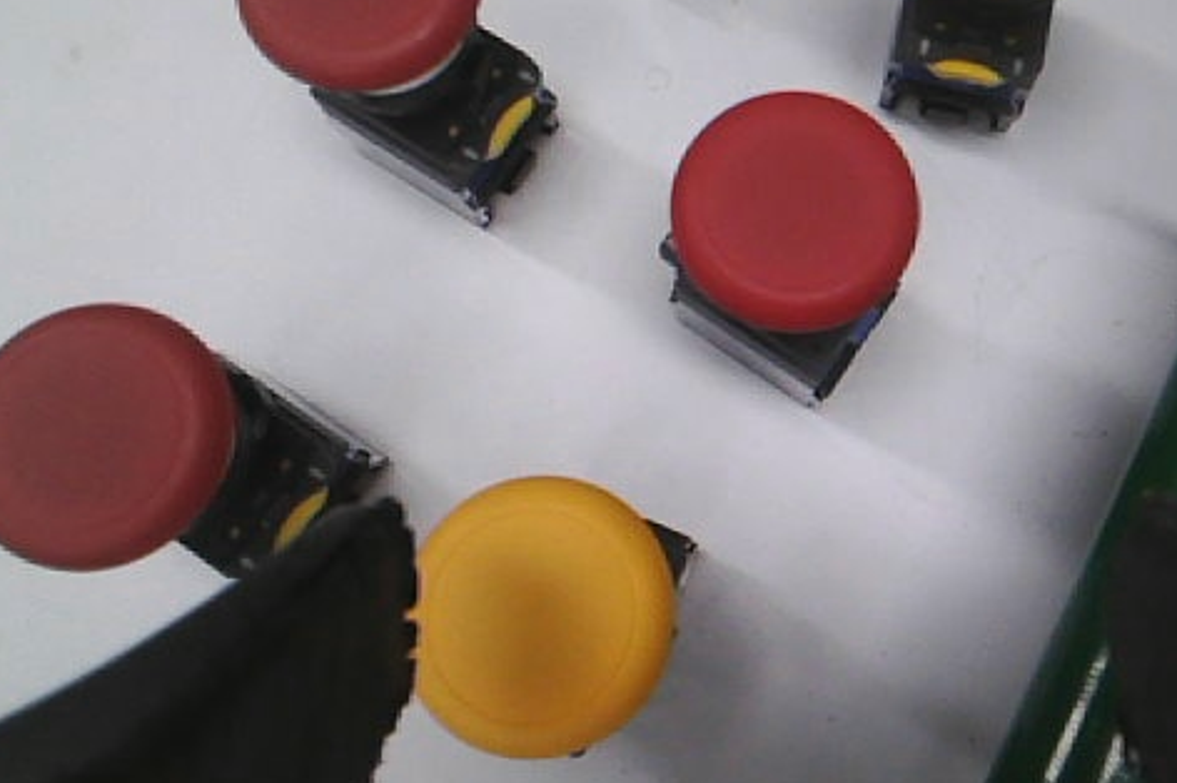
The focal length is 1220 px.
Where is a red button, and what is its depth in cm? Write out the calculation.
Location: (100, 410)
Endpoints: (103, 305), (103, 567)
Span in pixels = 567 − 305 = 262 px
Real span ≈ 3.8 cm
Distance = focal length × real span ÷ span in pixels = 1220 × 3.8 ÷ 262 = 17.7 cm
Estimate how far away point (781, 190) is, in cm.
18.6
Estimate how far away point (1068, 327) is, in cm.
25.9
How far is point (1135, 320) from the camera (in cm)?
26.0
